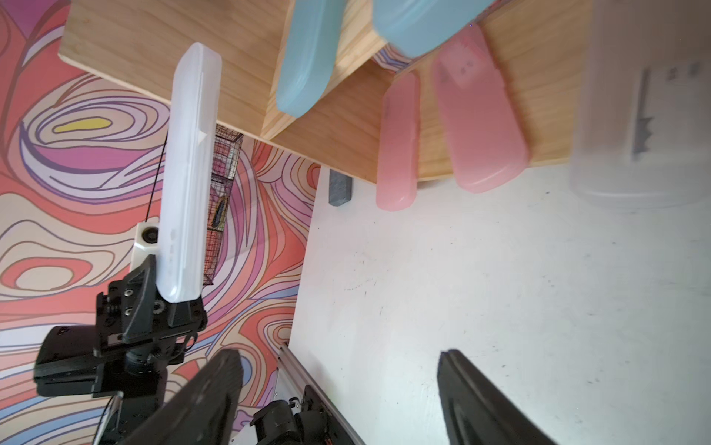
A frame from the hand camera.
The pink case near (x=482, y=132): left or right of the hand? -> Right
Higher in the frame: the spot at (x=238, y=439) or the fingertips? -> The fingertips
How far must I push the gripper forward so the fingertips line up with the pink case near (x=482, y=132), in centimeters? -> Roughly 24.3 centimeters
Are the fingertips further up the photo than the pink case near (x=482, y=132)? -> No
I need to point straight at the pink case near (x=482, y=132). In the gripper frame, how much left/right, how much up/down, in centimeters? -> 16.1 centimeters to the right; 4.6 centimeters up
